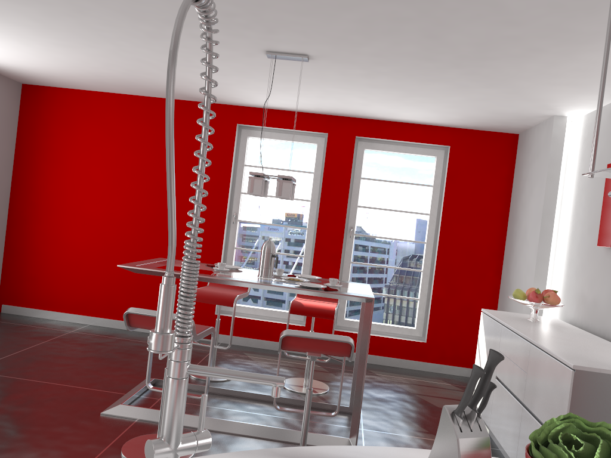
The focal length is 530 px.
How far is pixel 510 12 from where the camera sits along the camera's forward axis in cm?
267

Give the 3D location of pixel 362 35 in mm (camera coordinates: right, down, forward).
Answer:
(348, -1182, 3230)

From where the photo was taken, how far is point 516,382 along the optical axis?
339 cm

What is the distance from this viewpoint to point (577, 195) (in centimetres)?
443

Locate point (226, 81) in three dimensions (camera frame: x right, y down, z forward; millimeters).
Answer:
(-712, -1330, 4767)

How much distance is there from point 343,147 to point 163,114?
2.02 meters

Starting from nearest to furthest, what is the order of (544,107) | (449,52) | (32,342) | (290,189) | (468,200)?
(449,52) → (290,189) → (544,107) → (32,342) → (468,200)

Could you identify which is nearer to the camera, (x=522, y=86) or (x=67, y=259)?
(x=522, y=86)

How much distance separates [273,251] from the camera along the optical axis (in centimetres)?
376

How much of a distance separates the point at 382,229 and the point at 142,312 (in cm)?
342

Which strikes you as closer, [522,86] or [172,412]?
[172,412]

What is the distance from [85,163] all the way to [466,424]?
18.5 ft

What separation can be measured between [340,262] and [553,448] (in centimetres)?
458

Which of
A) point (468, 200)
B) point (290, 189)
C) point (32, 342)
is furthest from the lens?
point (468, 200)

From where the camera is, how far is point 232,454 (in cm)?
122

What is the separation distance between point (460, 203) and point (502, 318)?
6.11ft

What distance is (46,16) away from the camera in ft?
11.7

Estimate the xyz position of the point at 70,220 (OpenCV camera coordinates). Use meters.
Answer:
(-2.64, -0.10, 5.93)

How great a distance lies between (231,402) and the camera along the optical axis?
4006mm

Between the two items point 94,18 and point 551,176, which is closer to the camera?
point 94,18

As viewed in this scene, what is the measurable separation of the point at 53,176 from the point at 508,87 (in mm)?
4797

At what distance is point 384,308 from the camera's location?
228 inches

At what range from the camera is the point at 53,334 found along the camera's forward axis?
5.32m
